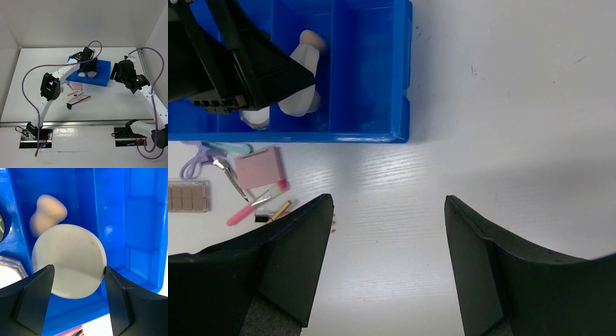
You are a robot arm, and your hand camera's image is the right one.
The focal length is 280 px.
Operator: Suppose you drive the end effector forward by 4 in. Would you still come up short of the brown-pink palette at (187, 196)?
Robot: Yes.
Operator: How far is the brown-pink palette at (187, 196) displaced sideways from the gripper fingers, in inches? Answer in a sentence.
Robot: Lining my fingers up with the brown-pink palette at (187, 196) takes a sideways move of 13.3 in left.
